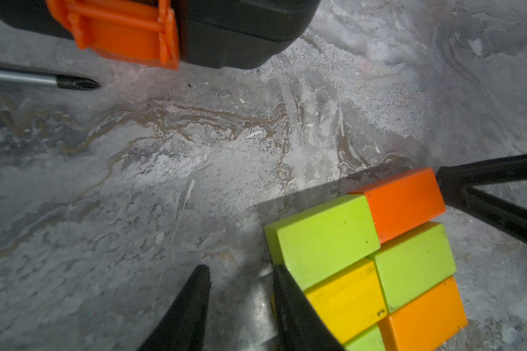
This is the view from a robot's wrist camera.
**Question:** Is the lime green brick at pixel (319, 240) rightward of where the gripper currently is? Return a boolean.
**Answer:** true

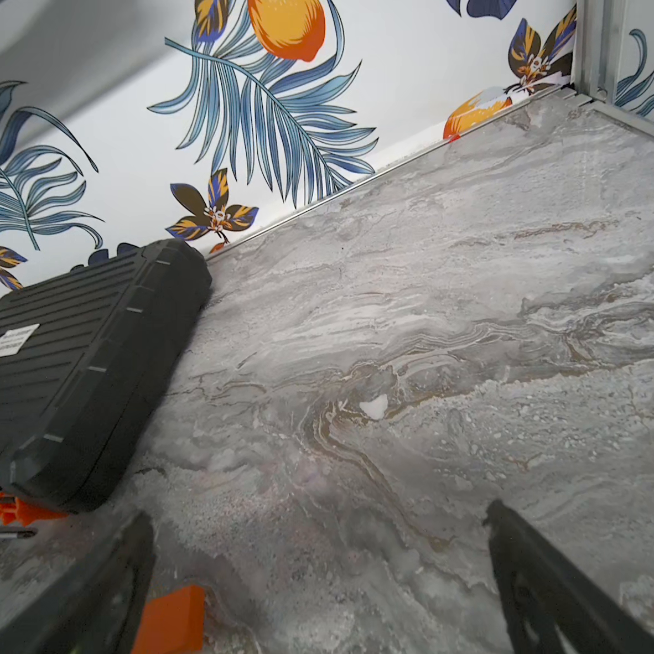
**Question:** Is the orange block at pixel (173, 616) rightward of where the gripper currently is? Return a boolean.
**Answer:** false

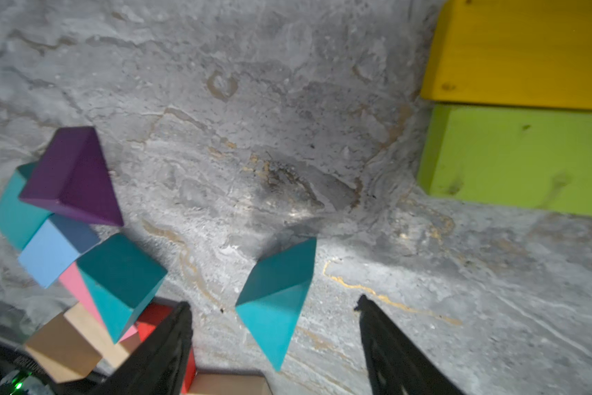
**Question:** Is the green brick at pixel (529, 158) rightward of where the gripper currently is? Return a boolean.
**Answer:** true

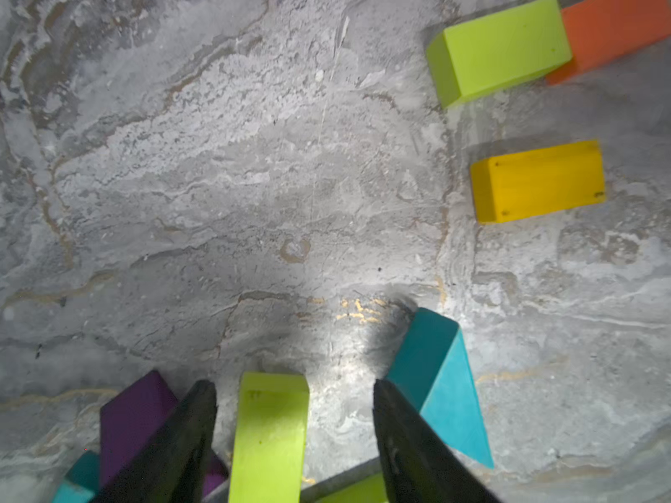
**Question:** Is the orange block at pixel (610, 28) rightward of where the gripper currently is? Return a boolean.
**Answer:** true

